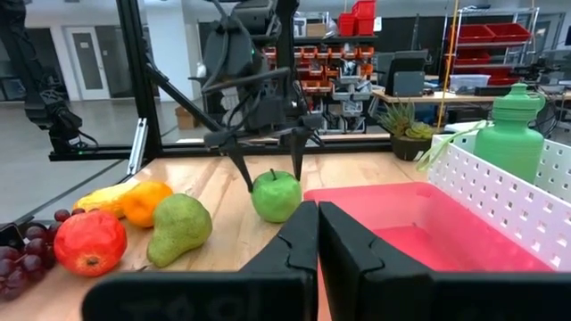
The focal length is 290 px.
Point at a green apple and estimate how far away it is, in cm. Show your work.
Position in the image: (277, 193)
Edge pixels: (258, 212), (293, 176)
Size in the image = √((293 − 258)² + (212 − 176)²) = 50 px
Actual size ≈ 7.9 cm
Distance from the camera = focal length × actual size ÷ size in the image = 290 × 7.9 ÷ 50 = 45.8 cm
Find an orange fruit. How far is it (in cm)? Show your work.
Position in the image: (145, 195)
Edge pixels: (130, 221), (155, 181)
Size in the image = √((155 − 130)² + (221 − 181)²) = 47 px
Actual size ≈ 6.9 cm
Distance from the camera = focal length × actual size ÷ size in the image = 290 × 6.9 ÷ 47 = 42.6 cm
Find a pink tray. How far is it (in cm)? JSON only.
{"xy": [407, 210], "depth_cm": 42.3}
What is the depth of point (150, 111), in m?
0.739
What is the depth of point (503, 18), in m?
3.646
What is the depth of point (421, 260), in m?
0.360
